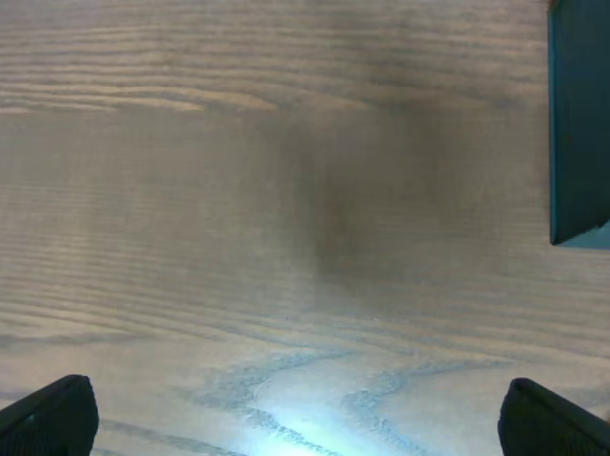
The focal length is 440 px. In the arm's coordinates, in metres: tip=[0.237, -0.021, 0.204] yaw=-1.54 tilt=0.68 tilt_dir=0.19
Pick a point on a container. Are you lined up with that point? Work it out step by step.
Container: pixel (590, 178)
Where the gripper would land if lowered straight down: (331, 358)
Gap right in the picture ≈ 0.153 m
Gap up in the picture ≈ 0.106 m
Picture right, in the arm's axes = (cos(yaw), sin(yaw)) = (cos(-1.54), sin(-1.54)) = (0.031, -1.000)
Picture up, in the arm's axes = (-sin(yaw), cos(yaw)) = (1.000, 0.031)
Move = gap right × picture right + gap up × picture up = 0.153 × (0.031, -1.000) + 0.106 × (1.000, 0.031) = (0.111, -0.150) m
Goal = tip + move = (0.237, -0.021) + (0.111, -0.150) = (0.348, -0.171) m
Length of the move = √(0.111² + (-0.150)²) = 0.187 m
Lined up (within 0.02 m)? 0.187 ≥ 0.02, so no
